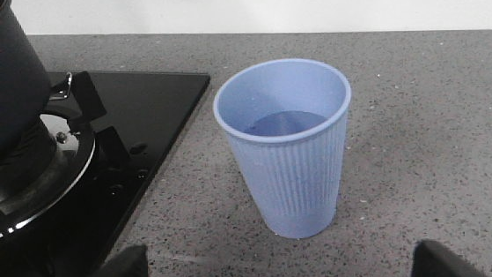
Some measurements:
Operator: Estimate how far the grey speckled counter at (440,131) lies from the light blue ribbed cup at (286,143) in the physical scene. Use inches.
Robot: around 8.0 inches
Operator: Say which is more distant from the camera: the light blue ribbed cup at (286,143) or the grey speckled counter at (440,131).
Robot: the grey speckled counter
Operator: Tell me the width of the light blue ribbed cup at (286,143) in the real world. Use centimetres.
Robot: around 7.1 centimetres
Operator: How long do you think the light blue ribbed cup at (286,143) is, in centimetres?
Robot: around 11.6 centimetres
